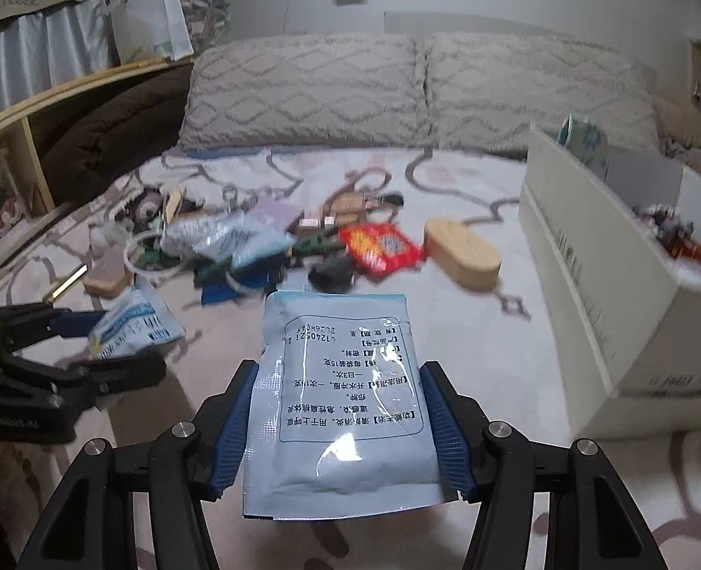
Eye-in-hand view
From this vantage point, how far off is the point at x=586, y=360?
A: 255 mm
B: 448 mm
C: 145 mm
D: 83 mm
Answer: C
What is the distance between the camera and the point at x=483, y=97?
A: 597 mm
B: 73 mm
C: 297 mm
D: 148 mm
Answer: A
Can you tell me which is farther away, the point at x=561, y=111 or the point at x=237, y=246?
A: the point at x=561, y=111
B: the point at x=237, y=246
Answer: A
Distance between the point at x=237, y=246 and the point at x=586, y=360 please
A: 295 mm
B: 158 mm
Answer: A
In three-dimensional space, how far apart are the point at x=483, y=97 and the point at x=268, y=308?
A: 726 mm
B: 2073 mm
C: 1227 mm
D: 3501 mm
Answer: A
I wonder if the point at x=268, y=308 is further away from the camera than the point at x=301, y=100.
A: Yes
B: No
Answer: B
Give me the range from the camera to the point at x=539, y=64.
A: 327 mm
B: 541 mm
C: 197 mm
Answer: B
